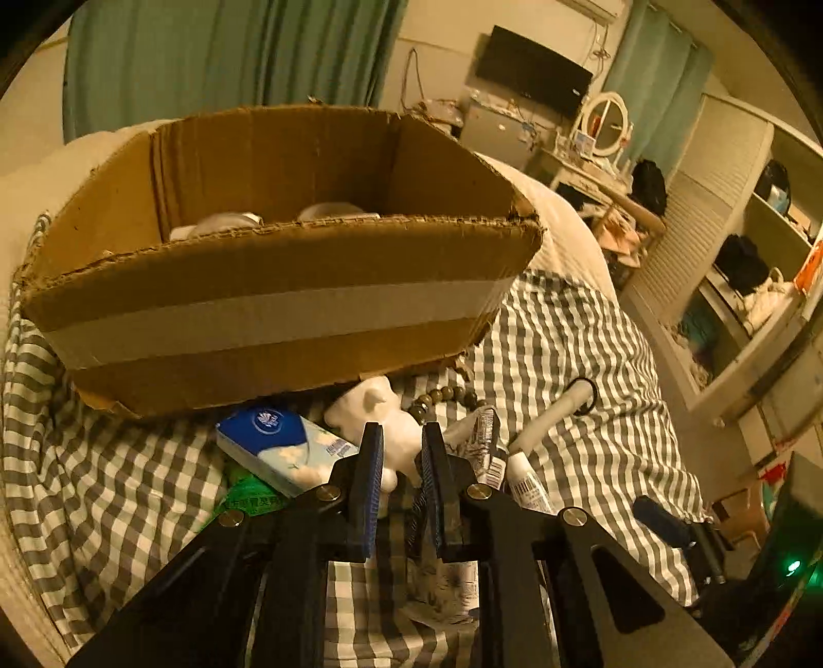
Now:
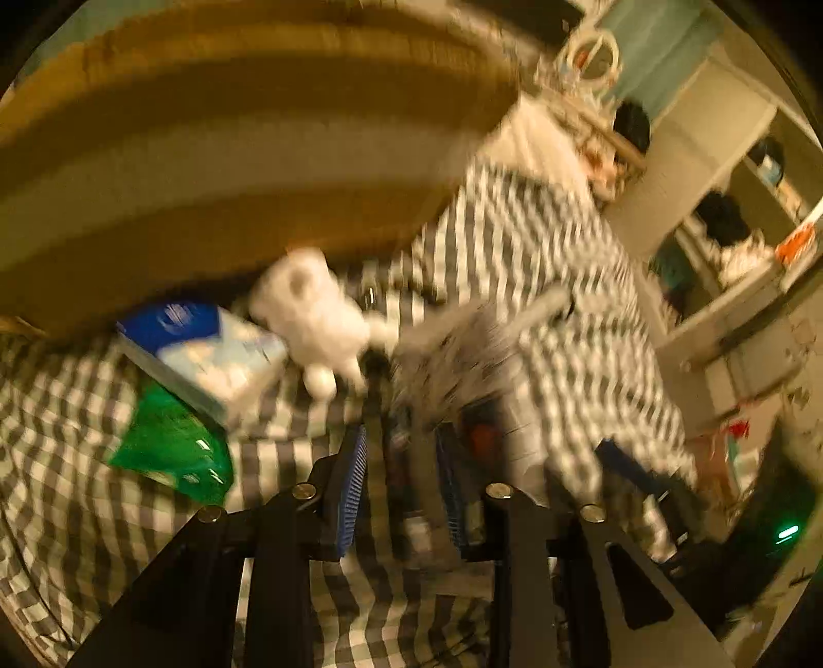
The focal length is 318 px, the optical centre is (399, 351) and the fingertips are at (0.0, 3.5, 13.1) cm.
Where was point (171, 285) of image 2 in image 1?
[261, 396]
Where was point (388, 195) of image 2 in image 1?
[440, 331]
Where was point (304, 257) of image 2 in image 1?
[372, 380]
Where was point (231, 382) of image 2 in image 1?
[320, 479]
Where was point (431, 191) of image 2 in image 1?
[473, 319]
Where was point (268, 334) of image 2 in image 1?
[340, 438]
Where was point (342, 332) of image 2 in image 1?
[403, 438]
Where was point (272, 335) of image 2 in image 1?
[344, 440]
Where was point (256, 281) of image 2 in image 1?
[335, 400]
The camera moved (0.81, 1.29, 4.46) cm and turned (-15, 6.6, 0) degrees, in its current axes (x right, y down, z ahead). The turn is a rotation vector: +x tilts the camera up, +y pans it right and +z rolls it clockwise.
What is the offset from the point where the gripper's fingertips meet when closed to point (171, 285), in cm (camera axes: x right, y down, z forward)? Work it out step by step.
Match in image 1: (261, 396)
Lens distortion: too large to triangulate
Depth ~ 12.1 cm
Right of the camera ~ -10.9 cm
Down from the camera ~ -3.2 cm
Offset = (right, down, depth) - fingertips = (-10.9, -3.2, 12.1) - (0.0, 3.5, 13.1) = (-10.9, -6.7, -1.0) cm
Between the fingers? no
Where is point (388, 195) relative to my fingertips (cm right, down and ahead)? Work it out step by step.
Match in image 1: (440, 331)
Lens distortion: too large to triangulate
Depth ~ 14.1 cm
Right of the camera ~ -0.5 cm
Down from the camera ~ -7.6 cm
Offset = (right, down, depth) - fingertips = (-0.5, -7.6, 14.1) - (0.0, 3.5, 13.1) = (-0.5, -11.1, 1.0) cm
Between the fingers? no
